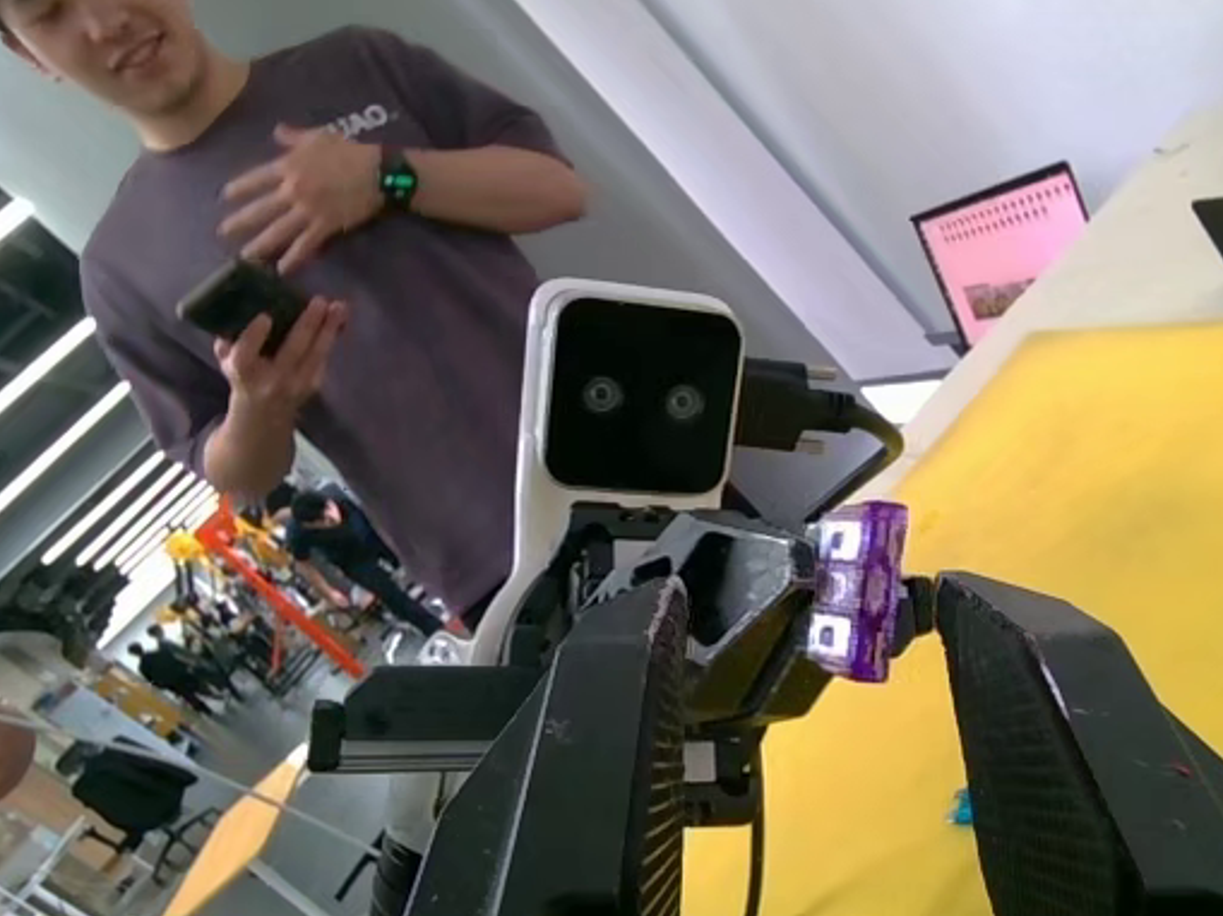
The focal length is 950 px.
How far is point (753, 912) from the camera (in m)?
0.394
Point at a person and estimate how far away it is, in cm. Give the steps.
Pixel: (347, 268)
Opposite edges: (149, 425), (357, 27)
Size in the image = √((357 − 149)² + (425 − 27)²) = 449 px
Actual size ≈ 46.7 cm
Depth = focal length × actual size ÷ size in the image = 950 × 46.7 ÷ 449 = 98.8 cm
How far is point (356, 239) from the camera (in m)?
0.933
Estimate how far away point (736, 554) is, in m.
0.114
